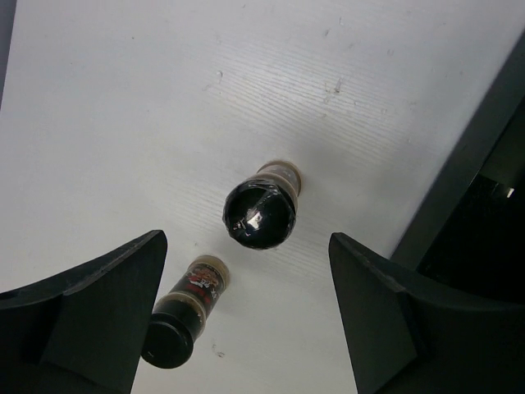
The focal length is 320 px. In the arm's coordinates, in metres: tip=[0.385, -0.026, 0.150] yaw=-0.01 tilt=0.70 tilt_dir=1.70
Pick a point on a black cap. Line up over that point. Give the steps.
Black cap: pixel (259, 209)
Going straight down, the gripper lands at: (255, 223)
Gap right in the picture ≈ 0.002 m
Gap up in the picture ≈ 0.008 m
Picture right, in the arm's axes = (cos(yaw), sin(yaw)) = (cos(-0.01), sin(-0.01)) = (1.000, -0.010)
Picture up, in the arm's axes = (-sin(yaw), cos(yaw)) = (0.010, 1.000)
Move = gap right × picture right + gap up × picture up = 0.002 × (1.000, -0.010) + 0.008 × (0.010, 1.000) = (0.002, 0.008) m
New position = tip + move = (0.385, -0.026) + (0.002, 0.008) = (0.387, -0.018) m
Distance to move = √(0.002² + 0.008²) = 0.008 m
Lined up before moving (within 0.02 m)? 0.008 < 0.02, so yes
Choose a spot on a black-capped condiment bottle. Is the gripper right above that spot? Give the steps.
Black-capped condiment bottle: pixel (179, 315)
Going straight down, the gripper lands at: (255, 223)
Gap right in the picture ≈ -0.052 m
Gap up in the picture ≈ -0.070 m
Picture right, in the arm's axes = (cos(yaw), sin(yaw)) = (cos(-0.01), sin(-0.01)) = (1.000, -0.010)
Picture up, in the arm's axes = (-sin(yaw), cos(yaw)) = (0.010, 1.000)
Move = gap right × picture right + gap up × picture up = -0.052 × (1.000, -0.010) + (-0.070) × (0.010, 1.000) = (-0.053, -0.069) m
New position = tip + move = (0.385, -0.026) + (-0.053, -0.069) = (0.332, -0.095) m
Distance to move = √((-0.053)² + (-0.069)²) = 0.087 m
Lined up (within 0.02 m)? 0.087 ≥ 0.02, so no
